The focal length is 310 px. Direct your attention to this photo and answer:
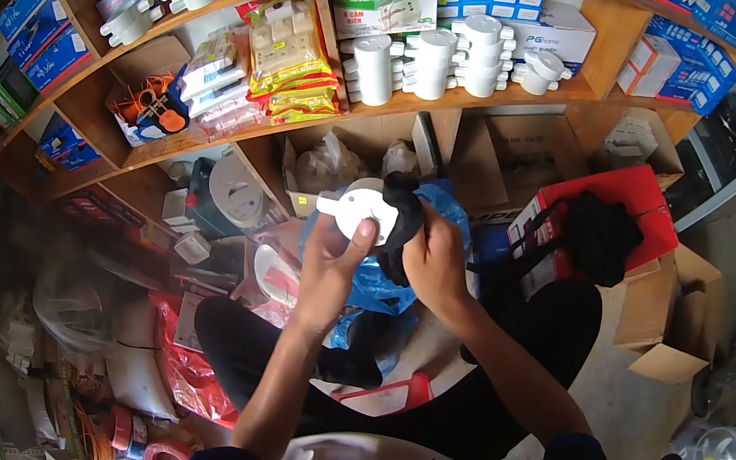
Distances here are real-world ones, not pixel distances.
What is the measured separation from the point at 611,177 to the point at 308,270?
675 mm

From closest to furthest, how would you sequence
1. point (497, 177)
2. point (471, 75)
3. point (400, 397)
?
point (471, 75)
point (497, 177)
point (400, 397)

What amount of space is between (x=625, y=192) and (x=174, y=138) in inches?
41.74

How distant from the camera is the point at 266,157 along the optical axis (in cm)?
85.2

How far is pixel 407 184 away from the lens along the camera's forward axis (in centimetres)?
29.1

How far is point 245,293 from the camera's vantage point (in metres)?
1.021

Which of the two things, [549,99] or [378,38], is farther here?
[549,99]

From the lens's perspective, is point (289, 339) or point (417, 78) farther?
point (417, 78)

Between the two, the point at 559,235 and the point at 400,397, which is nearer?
the point at 559,235

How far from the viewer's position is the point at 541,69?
512 mm

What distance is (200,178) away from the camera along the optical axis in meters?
0.930

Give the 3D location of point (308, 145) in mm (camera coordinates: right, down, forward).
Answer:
(-186, -258, 930)

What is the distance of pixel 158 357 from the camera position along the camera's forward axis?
3.170 feet

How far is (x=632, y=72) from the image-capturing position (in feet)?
1.677

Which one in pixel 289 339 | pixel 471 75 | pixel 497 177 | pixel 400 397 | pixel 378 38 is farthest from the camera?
pixel 400 397

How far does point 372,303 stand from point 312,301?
1.145 ft

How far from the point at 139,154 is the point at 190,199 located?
0.292 meters

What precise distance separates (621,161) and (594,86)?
42.5 cm

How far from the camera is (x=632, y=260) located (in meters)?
0.479

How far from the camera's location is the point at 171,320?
93.0cm

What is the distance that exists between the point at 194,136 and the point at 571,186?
81.4 cm

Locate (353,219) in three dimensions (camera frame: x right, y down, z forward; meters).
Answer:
(-0.015, -0.011, 0.316)

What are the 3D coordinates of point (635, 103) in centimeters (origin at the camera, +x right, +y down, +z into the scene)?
(75.9, -35.1, 58.9)
